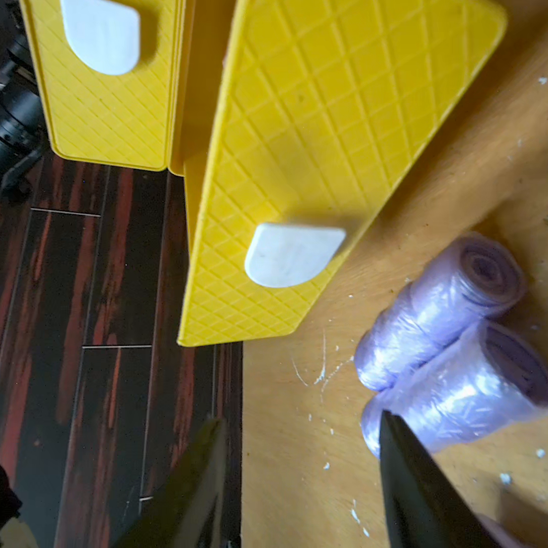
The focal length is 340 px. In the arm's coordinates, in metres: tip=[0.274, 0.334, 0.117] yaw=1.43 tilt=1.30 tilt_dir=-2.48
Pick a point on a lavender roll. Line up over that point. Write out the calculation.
Lavender roll: pixel (463, 394)
Going straight down, the gripper lands at: (514, 416)
Gap right in the picture ≈ -0.015 m
Gap up in the picture ≈ 0.006 m
Picture right, in the arm's axes = (cos(yaw), sin(yaw)) = (cos(1.43), sin(1.43)) = (0.140, 0.990)
Picture up, in the arm's axes = (-sin(yaw), cos(yaw)) = (-0.990, 0.140)
Move = gap right × picture right + gap up × picture up = -0.015 × (0.140, 0.990) + 0.006 × (-0.990, 0.140) = (-0.008, -0.014) m
New position = tip + move = (0.274, 0.334) + (-0.008, -0.014) = (0.266, 0.320) m
Distance to move = √((-0.008)² + (-0.014)²) = 0.016 m
Lined up already (within 0.02 m)? 0.016 < 0.02, so yes
